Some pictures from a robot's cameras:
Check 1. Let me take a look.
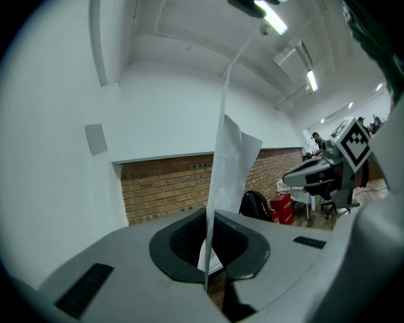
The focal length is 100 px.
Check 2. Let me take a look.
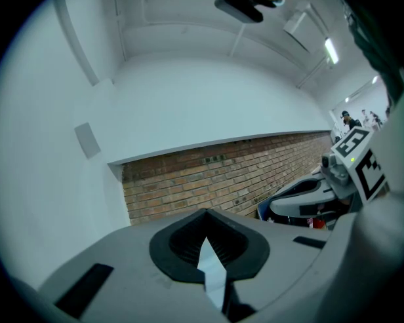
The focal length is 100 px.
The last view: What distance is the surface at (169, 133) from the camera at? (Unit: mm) About 672 millimetres.
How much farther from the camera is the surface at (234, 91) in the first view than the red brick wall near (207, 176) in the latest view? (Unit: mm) 866 millimetres.
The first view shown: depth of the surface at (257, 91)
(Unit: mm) About 2116 millimetres.
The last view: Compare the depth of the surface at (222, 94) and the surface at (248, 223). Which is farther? The surface at (222, 94).
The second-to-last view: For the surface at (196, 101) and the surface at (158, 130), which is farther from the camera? The surface at (196, 101).
